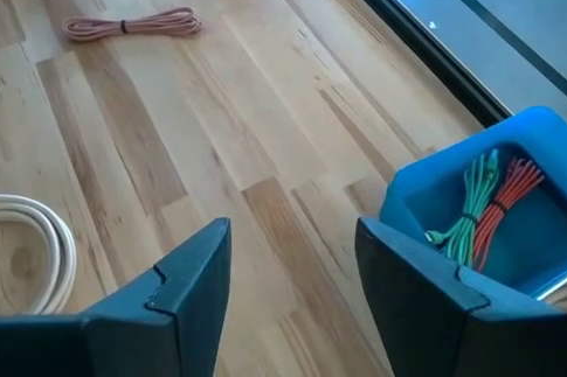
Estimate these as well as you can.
Compared with the jaws, the blue bin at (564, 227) is off to the right.
Only counting the approach direction, the blue bin is forward of the fingertip plane by 223 mm.
